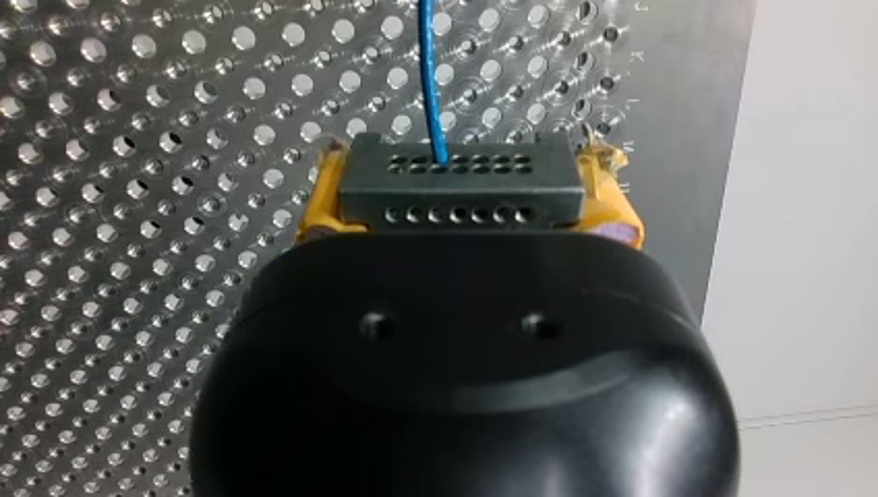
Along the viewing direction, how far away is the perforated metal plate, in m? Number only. 0.276
